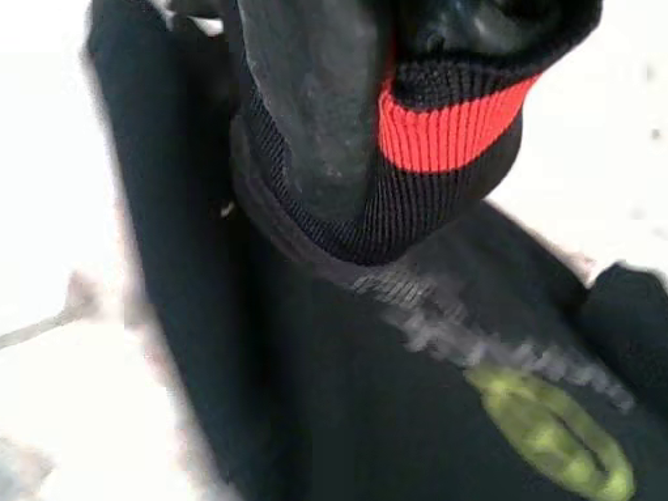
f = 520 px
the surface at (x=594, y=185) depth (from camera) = 911 mm
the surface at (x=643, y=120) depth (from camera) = 849 mm
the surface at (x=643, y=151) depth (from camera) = 884 mm
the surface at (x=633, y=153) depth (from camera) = 884 mm
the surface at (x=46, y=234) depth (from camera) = 803 mm
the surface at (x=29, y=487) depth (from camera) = 1142 mm
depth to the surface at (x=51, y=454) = 1092 mm
